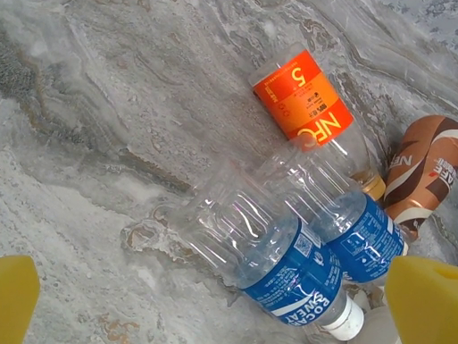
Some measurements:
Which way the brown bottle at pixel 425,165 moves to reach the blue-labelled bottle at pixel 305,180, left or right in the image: left.
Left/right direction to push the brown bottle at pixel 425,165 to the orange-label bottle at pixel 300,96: left.
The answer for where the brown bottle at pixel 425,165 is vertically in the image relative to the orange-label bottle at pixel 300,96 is down.
